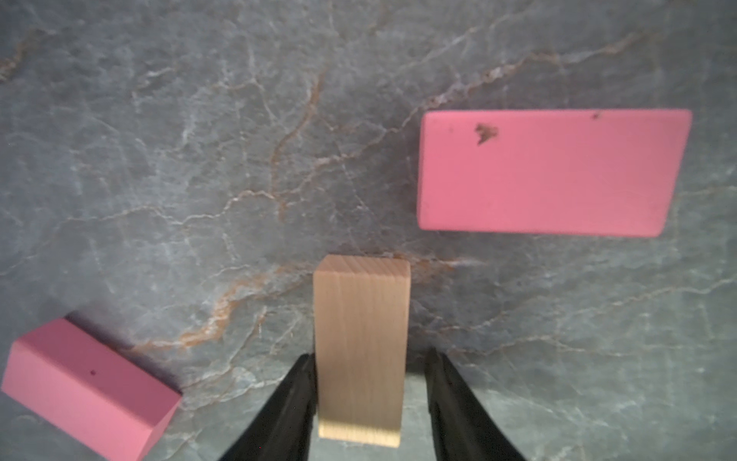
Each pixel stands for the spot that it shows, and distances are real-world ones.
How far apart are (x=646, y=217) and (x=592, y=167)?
0.019m

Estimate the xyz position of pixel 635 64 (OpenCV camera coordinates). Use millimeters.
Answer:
(72, -41, 70)

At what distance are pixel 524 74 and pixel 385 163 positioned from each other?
4.5 centimetres

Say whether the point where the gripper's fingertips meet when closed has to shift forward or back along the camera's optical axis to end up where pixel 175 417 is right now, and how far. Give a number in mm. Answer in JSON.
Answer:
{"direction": "forward", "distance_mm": 20}

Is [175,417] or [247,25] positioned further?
[175,417]

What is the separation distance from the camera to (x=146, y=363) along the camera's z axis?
0.360ft

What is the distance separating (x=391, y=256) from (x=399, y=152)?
32 mm

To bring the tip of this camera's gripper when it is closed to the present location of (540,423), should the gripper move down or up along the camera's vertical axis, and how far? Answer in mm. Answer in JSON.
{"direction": "down", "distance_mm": 19}

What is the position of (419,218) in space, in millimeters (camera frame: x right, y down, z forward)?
(14, -2, 71)

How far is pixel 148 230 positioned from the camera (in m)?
0.096

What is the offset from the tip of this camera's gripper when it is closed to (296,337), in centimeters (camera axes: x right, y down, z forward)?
(-2.9, -1.0, 0.4)

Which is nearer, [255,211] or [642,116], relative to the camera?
[642,116]

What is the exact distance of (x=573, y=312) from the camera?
0.284ft

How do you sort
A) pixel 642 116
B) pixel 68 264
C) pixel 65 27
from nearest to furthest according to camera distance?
1. pixel 642 116
2. pixel 65 27
3. pixel 68 264

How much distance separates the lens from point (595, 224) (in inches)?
2.62

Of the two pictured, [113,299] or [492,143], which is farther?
[113,299]

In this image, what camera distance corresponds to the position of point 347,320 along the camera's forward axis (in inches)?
3.17

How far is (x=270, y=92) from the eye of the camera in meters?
0.080

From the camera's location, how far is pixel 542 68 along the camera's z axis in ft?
0.237

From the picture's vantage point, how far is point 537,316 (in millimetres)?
88

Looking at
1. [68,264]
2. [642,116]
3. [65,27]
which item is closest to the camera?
[642,116]

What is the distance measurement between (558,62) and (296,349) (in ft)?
0.402

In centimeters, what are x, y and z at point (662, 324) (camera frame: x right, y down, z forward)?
(9.6, 3.0, 8.5)

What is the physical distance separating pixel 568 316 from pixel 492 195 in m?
0.054

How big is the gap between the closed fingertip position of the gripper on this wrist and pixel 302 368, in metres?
0.026

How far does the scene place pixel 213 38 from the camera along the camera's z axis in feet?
0.258

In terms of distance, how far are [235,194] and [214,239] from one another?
18mm
